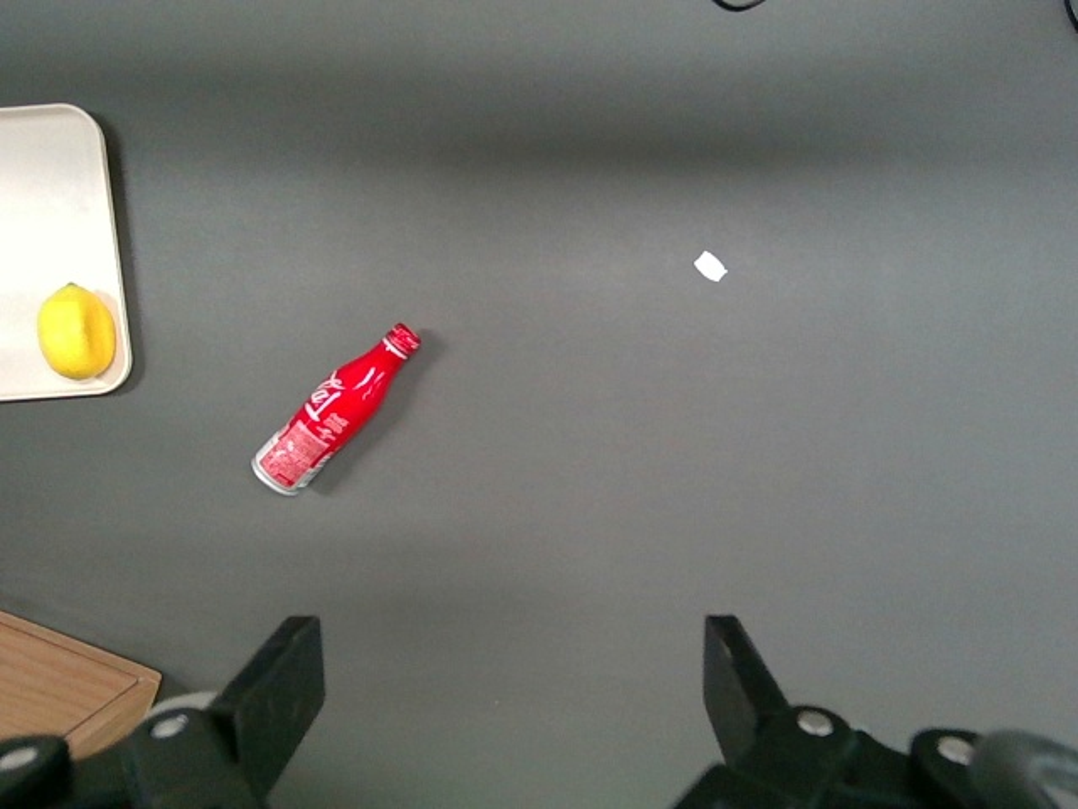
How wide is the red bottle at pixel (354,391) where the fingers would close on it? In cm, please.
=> 4.8 cm
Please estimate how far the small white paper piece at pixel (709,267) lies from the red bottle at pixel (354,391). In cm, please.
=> 32.0 cm
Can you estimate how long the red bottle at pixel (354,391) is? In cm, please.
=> 17.8 cm
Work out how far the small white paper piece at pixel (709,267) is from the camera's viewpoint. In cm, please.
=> 58.0 cm
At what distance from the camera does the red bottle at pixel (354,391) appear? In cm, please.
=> 54.6 cm
